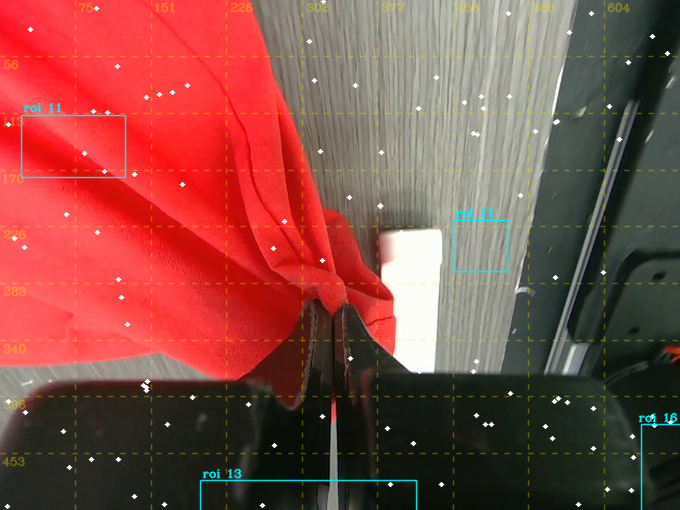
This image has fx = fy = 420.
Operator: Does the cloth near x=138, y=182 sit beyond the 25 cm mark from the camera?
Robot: no
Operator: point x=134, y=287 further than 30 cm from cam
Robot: no
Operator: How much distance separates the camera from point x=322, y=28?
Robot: 16.0 cm
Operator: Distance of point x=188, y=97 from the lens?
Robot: 15.6 cm
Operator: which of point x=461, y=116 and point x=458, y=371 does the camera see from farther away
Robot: point x=458, y=371
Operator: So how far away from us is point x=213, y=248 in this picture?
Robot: 18.2 cm
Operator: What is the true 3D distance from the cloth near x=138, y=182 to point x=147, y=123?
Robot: 2.3 cm
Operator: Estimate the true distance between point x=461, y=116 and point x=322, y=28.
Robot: 6.8 cm
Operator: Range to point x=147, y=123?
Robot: 16.1 cm
